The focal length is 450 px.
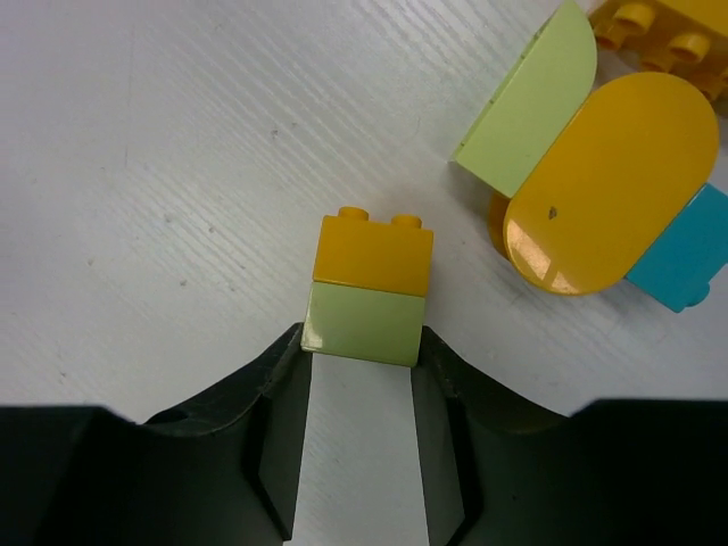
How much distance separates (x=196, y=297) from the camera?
0.173m

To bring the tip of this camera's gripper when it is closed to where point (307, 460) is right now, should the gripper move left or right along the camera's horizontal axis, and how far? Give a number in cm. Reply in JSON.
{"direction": "left", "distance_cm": 2.2}

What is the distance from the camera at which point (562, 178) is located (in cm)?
11.8

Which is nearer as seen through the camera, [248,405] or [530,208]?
[248,405]

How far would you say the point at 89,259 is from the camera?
0.575 feet

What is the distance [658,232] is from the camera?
0.118 m

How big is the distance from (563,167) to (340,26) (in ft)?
0.274

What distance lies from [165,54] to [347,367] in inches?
5.10

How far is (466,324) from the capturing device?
0.534 feet

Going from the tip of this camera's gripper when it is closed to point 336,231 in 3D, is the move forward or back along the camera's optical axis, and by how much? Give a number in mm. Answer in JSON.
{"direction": "back", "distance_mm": 24}

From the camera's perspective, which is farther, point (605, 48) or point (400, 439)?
point (400, 439)

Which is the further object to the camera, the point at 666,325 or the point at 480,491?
the point at 666,325

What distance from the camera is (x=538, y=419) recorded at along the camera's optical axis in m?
0.069

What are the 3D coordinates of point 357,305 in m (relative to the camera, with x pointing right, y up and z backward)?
(-0.001, -0.009, -0.120)

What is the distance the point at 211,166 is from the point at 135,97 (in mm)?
36

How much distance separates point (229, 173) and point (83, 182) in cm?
5.8

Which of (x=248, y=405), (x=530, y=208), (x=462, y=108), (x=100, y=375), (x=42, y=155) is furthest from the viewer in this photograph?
(x=100, y=375)

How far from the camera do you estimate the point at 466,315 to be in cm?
16.2

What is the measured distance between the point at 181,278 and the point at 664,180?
161 mm

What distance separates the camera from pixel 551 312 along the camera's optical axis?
0.158m

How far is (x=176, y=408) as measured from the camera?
8.0cm

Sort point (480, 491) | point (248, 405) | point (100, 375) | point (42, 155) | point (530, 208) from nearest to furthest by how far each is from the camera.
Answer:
point (480, 491) < point (248, 405) < point (530, 208) < point (42, 155) < point (100, 375)

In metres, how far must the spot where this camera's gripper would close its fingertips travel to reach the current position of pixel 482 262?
0.050

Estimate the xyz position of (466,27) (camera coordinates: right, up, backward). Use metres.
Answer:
(0.034, 0.076, -0.140)

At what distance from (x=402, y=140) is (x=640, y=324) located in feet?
0.344

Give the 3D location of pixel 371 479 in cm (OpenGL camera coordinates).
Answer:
(0.5, -8.6, -18.3)

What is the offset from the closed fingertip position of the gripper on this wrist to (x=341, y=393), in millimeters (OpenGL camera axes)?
(-7, -27, -26)
